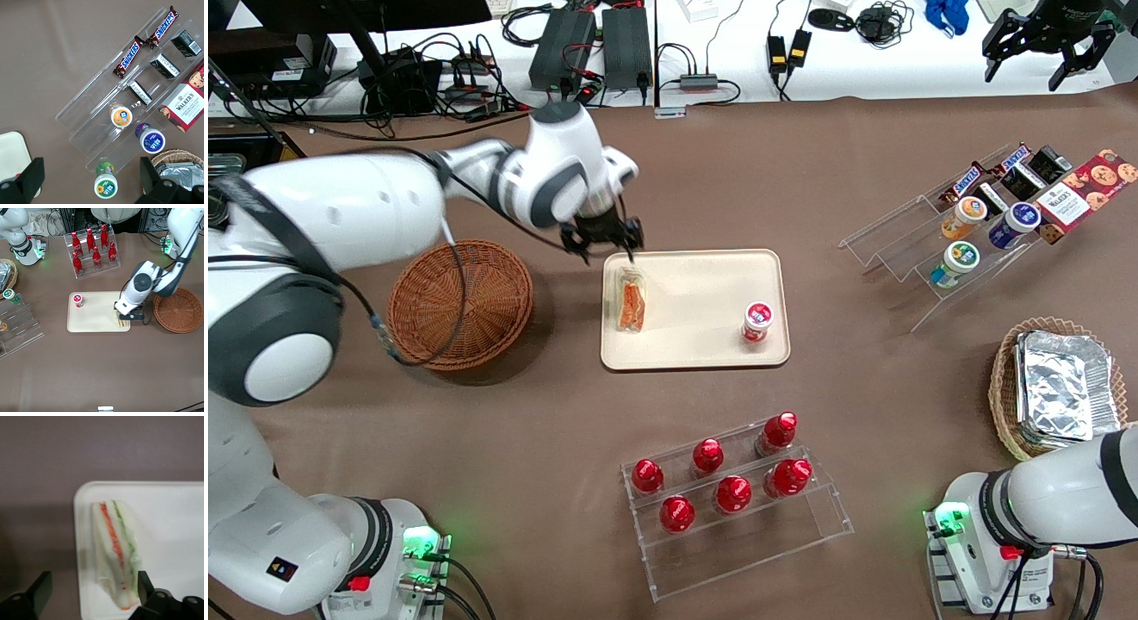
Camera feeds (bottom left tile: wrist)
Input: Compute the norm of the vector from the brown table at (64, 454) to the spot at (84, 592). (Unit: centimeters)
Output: 23.4
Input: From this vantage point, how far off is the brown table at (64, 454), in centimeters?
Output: 25.0
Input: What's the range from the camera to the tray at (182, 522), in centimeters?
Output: 27.7
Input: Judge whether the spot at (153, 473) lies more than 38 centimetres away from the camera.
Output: No
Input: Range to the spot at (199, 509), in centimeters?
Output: 27.2
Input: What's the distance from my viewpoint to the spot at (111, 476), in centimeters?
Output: 25.8
